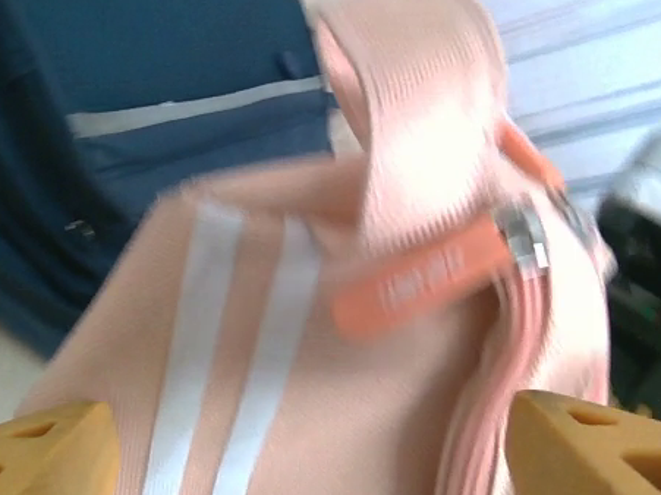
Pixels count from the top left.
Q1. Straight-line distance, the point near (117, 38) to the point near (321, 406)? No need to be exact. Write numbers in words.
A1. twenty centimetres

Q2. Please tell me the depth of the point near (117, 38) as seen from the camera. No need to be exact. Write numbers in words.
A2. twenty-three centimetres

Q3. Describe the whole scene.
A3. A pink fabric item with two pale stripes, a looped strap and an orange tag with blurry lettering fills much of the view. Dark blue fabric with a light strip lies behind it on the left, and something dark and blurry is at the right edge. The yellowish fingers of a gripper show at the bottom corners.

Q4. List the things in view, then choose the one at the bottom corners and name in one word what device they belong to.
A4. Gripper

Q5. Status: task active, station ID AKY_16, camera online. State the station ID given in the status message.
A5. The station ID is AKY_16.

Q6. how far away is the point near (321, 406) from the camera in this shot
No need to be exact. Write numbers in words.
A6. eleven centimetres

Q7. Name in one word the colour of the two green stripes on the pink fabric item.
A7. White

